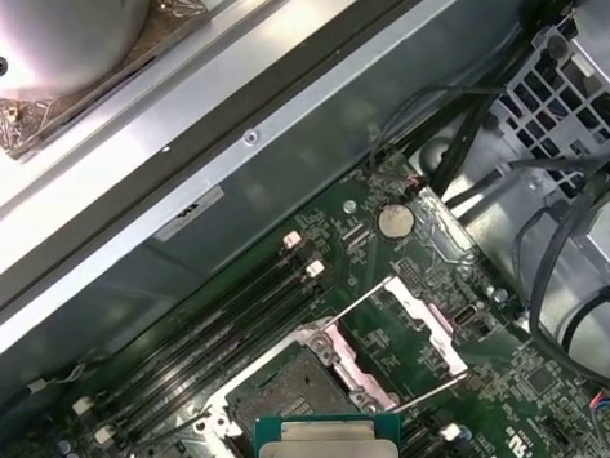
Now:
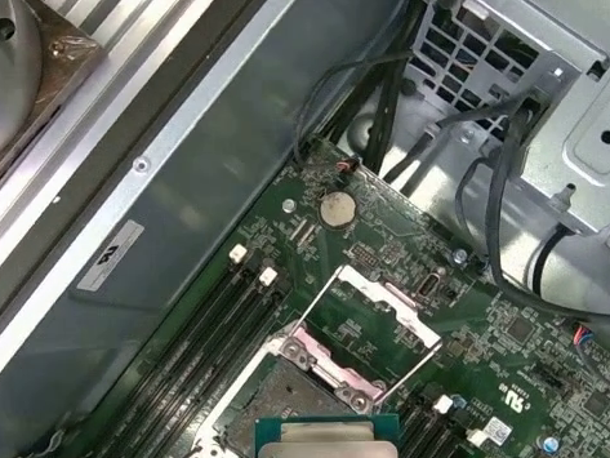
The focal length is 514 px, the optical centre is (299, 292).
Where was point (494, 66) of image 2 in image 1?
[584, 123]
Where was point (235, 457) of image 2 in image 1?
[239, 431]
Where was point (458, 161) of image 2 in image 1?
[520, 205]
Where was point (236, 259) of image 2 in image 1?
[289, 245]
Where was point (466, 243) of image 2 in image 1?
[509, 284]
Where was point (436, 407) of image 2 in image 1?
[443, 432]
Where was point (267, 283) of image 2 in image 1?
[312, 274]
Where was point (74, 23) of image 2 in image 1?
out of view
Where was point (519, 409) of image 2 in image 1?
[520, 455]
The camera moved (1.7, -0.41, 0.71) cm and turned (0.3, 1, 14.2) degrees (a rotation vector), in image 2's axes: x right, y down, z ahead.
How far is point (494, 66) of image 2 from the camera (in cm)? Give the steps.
Same point in image 1: (584, 123)
Lens distortion: small
Corrected for the turn = (584, 123) rotated by (-0.3, -1, -14.2) degrees = (523, 64)
Disparity in x = 523 - 494 = 29 px
Pixels from centre = 523 - 299 = 224 px
Depth = (focal length * move right - pixels from centre * move ahead) / disparity = (514 * 1.7 - 224 * 0.71) / 29 = (873.8 - 159.04) / 29 = 714.76 / 29 = 24.6 cm
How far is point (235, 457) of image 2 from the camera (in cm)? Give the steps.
Same point in image 1: (239, 431)
Lens distortion: small
Corrected for the turn = (239, 431) rotated by (-0.3, -1, -14.2) degrees = (266, 446)
Disparity in x = 266 - 235 = 31 px
Pixels from centre = 266 - 299 = -33 px
Depth = (focal length * move right - pixels from centre * move ahead) / disparity = (514 * 1.7 - (-33) * 0.71) / 31 = (873.8 - (-23.43)) / 31 = 897.23 / 31 = 28.9 cm
